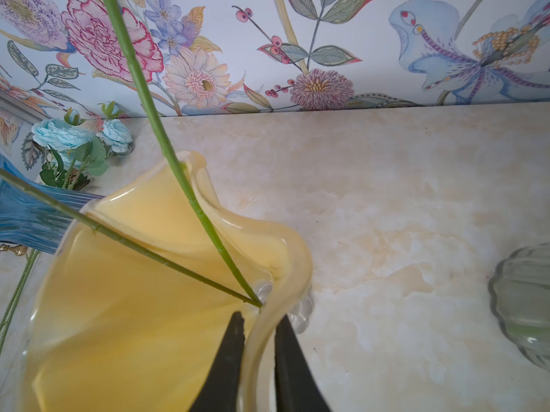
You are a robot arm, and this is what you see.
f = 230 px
1. The spot at x=169, y=68 is how far from the camera? (in centimetres)
Maybe 33.9 cm.
2. How far does the camera sit from the spot at x=507, y=215? (in centimetres)
It's about 26.3 cm away.
3. How much extra depth does the spot at x=207, y=72 have over the spot at x=132, y=22? (in centimetres)
The gap is 6.0 cm.
4. Estimate the camera's range to the spot at x=337, y=358. (in centimetres)
Approximately 26.6 cm.
